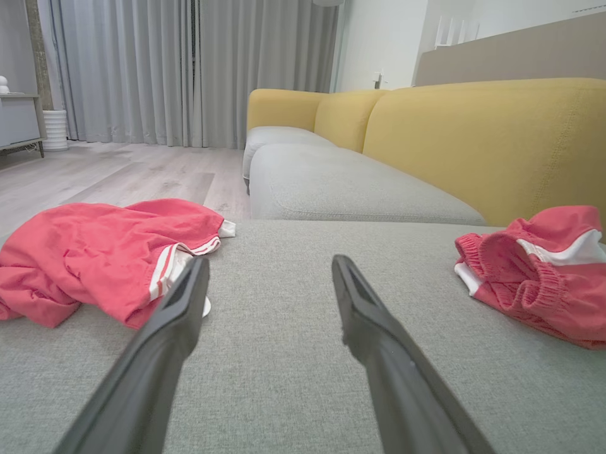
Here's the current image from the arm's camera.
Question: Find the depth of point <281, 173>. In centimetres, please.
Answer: It's about 97.0 cm away.

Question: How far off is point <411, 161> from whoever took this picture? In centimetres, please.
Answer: It's roughly 127.4 cm from the lens.

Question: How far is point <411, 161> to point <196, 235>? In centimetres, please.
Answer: About 110.4 cm apart.

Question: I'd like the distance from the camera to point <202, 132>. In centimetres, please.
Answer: Depth: 354.4 cm.

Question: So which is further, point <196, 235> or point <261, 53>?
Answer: Looks like point <261, 53>.

